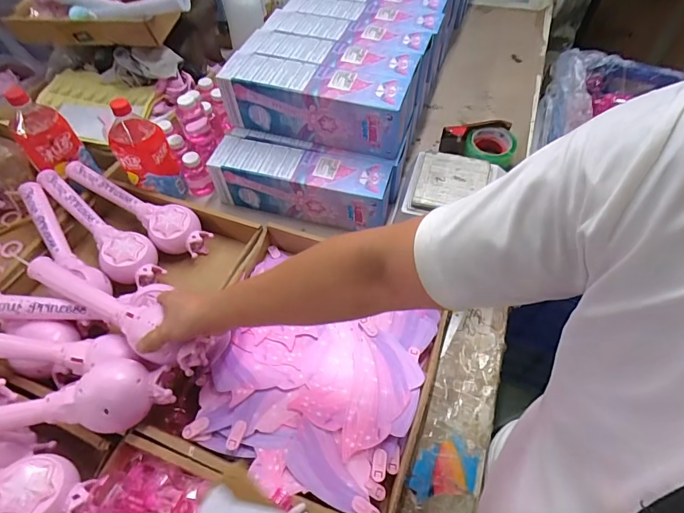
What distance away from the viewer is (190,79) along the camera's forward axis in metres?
0.964

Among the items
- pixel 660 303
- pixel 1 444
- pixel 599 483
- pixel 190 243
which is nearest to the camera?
pixel 660 303

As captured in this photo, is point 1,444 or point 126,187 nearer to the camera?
point 1,444

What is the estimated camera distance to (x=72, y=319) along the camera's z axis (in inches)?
23.51

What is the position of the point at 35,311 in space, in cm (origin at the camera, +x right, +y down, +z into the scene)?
(-44.5, 8.0, 57.4)

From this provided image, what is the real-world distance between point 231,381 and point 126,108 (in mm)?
503

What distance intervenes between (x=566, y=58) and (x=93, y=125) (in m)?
1.098

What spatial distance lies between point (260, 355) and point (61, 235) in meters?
0.429

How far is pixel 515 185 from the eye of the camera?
0.250 meters

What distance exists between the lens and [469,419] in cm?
56.8

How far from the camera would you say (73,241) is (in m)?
0.745

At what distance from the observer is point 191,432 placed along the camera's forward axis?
0.524 metres

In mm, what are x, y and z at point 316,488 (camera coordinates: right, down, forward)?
(-31, 280, 478)

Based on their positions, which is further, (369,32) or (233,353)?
(369,32)

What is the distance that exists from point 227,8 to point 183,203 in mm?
648

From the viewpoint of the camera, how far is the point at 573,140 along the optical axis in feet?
0.742

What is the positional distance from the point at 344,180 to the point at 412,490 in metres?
0.490

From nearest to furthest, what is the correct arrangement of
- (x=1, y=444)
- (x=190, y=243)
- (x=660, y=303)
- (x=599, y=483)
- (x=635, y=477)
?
(x=660, y=303) < (x=635, y=477) < (x=599, y=483) < (x=1, y=444) < (x=190, y=243)

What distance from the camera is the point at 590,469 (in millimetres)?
237

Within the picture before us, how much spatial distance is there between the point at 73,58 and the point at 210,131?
525 millimetres

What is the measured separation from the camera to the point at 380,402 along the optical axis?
0.534m

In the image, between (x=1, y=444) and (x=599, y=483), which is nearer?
(x=599, y=483)

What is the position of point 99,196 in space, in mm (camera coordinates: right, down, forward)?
(-473, -116, 773)
